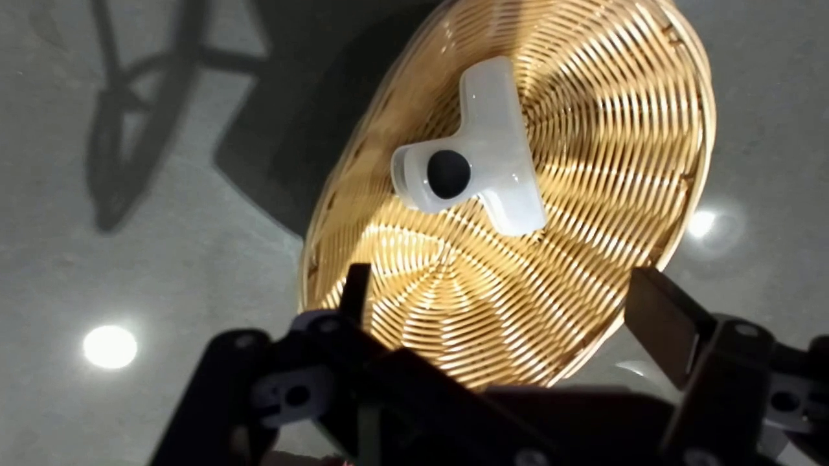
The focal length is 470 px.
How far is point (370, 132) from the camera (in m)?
0.19
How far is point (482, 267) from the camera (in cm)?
28.8
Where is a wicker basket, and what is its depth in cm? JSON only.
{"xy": [499, 303], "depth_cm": 28.7}
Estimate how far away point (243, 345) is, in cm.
10.4
